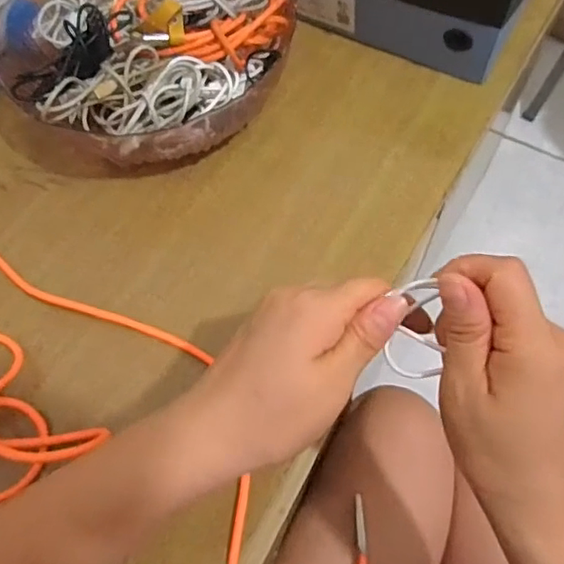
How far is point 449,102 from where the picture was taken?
493 millimetres

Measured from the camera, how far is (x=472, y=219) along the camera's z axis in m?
1.11

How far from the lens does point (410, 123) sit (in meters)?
0.49

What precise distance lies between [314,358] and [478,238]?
3.083 ft

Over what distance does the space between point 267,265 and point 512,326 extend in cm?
21.7

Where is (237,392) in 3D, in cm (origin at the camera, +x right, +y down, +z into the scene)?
(-2.1, 4.8, 26.7)

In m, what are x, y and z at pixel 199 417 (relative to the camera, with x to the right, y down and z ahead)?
(-0.038, 0.060, 0.270)

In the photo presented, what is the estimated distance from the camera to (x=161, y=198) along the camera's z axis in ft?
1.55

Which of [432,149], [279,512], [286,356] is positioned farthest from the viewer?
[432,149]

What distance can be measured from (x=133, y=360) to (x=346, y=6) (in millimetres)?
363

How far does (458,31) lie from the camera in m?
0.45

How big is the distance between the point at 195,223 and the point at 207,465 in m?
0.24

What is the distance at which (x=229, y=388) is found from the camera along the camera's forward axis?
27.0 centimetres

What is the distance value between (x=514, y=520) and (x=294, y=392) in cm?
11.4

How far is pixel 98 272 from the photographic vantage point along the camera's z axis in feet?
1.45

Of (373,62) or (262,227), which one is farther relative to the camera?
(373,62)

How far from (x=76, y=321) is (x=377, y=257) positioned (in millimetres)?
232

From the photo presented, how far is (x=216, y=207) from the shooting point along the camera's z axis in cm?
46.2

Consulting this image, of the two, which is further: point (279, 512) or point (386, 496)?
point (386, 496)

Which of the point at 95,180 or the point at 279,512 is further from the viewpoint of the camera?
the point at 95,180

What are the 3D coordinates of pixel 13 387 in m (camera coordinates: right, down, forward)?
(-0.192, 0.071, 0.412)

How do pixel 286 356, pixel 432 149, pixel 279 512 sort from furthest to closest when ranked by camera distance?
pixel 432 149, pixel 279 512, pixel 286 356

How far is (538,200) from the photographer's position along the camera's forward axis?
3.594 feet
